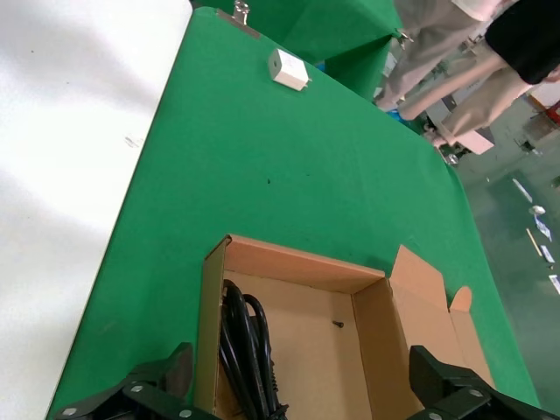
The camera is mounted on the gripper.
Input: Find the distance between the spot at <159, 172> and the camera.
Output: ~12.7 inches
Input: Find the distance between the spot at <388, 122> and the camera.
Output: ~26.4 inches
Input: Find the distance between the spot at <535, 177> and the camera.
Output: ~165.1 inches
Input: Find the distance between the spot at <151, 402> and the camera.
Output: ~3.7 inches
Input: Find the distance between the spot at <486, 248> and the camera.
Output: ~98.5 inches
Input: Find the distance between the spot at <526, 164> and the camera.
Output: ~168.9 inches
